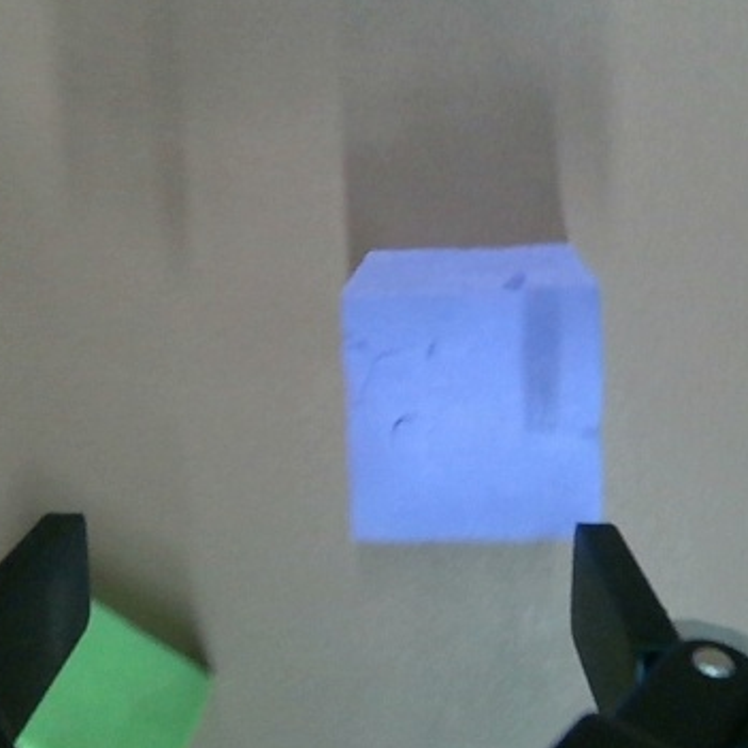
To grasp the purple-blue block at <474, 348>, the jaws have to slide right.
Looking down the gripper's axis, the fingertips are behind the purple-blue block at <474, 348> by 2.7 cm.
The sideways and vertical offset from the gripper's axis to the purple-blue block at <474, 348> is 3.1 cm right and 3.8 cm up.
